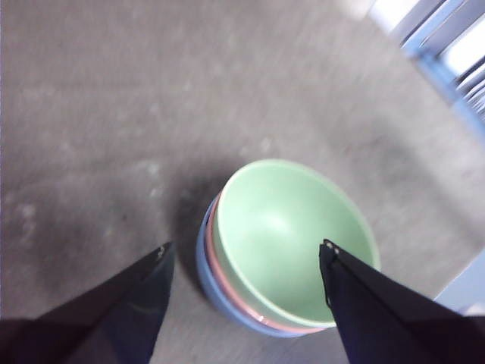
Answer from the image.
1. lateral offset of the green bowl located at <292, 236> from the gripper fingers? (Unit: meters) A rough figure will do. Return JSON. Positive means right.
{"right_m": 0.05}
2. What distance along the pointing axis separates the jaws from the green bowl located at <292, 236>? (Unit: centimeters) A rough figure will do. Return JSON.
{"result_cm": 22}
